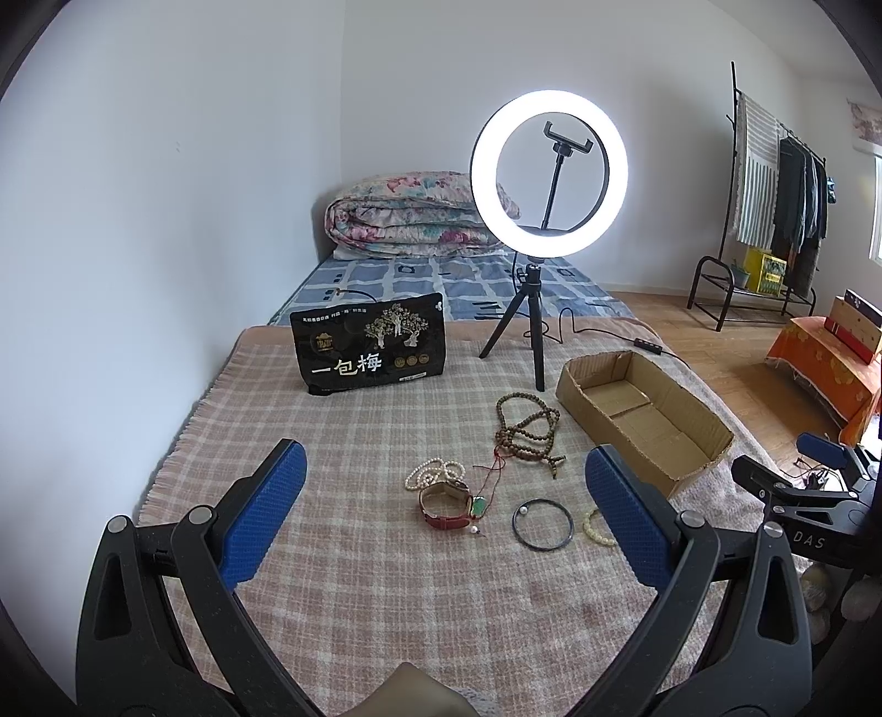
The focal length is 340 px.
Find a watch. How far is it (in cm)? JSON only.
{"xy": [455, 488], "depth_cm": 35.6}
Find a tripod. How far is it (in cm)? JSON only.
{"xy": [531, 287], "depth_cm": 52.9}
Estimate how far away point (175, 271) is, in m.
0.416
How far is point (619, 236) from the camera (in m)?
1.775
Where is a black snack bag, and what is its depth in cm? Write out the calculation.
Position in the image: (347, 347)
Opposite edges: (296, 356), (444, 331)
Size in the image = sqrt((444 - 296)**2 + (356 - 331)**2) = 150 px
Real size ~ 23.4 cm
Depth = focal length * real size / size in the image = 340 * 23.4 / 150 = 53.0 cm
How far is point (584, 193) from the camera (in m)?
1.649
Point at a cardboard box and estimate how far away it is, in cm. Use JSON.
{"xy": [620, 396], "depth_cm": 50.9}
